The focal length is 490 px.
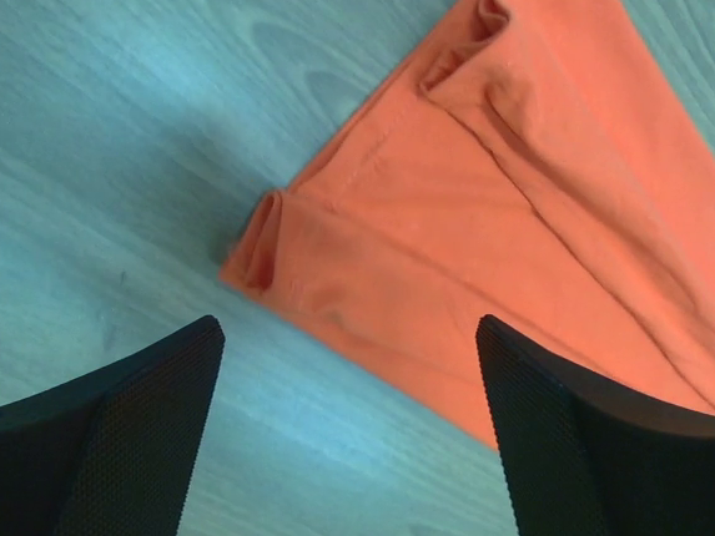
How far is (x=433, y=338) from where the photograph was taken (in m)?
0.24

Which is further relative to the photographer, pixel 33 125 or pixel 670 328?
pixel 670 328

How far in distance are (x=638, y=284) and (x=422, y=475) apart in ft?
0.54

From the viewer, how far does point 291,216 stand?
0.20 metres

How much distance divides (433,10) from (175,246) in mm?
143

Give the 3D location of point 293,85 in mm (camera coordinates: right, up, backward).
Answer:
(-25, 72, -192)

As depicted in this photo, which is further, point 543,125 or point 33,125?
point 543,125

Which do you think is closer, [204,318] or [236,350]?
[204,318]

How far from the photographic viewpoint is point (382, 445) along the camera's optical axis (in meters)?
0.25

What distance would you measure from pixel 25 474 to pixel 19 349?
0.467 ft

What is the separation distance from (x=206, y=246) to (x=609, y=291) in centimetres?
21.4

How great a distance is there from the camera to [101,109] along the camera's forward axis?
0.567 ft

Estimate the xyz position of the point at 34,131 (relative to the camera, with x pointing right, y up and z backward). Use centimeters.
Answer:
(-11.1, 4.7, -16.8)

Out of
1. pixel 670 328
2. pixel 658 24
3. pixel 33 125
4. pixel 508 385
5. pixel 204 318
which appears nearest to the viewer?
pixel 508 385

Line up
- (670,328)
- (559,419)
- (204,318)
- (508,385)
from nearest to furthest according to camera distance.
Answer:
1. (559,419)
2. (508,385)
3. (204,318)
4. (670,328)

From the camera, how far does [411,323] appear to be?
0.23m

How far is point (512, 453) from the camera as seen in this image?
0.383 ft

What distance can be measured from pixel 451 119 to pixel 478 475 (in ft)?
0.64

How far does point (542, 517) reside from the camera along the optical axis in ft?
0.32

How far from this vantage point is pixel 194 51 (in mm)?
178

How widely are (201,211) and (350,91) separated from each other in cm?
7.7

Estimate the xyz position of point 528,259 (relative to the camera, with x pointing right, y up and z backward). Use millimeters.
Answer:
(87, 4, -245)

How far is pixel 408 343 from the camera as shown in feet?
0.77
